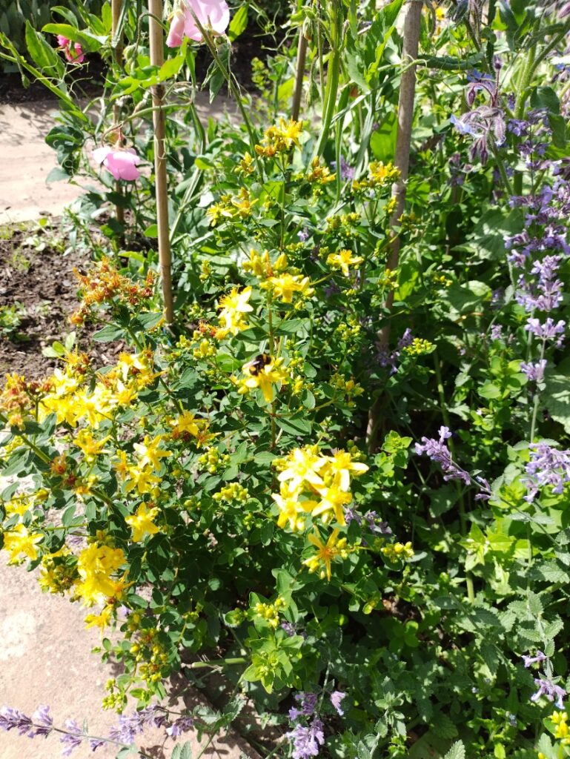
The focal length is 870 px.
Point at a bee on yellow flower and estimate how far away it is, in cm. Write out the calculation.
Location: (263, 378)
Opposite edges: (238, 385), (286, 372)
Size in pixels = sqrt((286 - 238)^2 + (385 - 372)^2) = 50 px
Real size: about 3.5 cm
Depth = focal length * real size / size in pixels = 870 * 3.5 / 50 = 60.9 cm
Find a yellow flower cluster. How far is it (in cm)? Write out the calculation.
Location: (102, 391)
Opposite edges: (38, 413), (153, 369)
Size in pixels = sqrt((153 - 38)^2 + (413 - 369)^2) = 123 px
Real size: about 8.7 cm
Depth = focal length * real size / size in pixels = 870 * 8.7 / 123 = 61.5 cm
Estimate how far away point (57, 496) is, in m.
0.60
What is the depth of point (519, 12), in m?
0.76
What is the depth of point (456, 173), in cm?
89.3
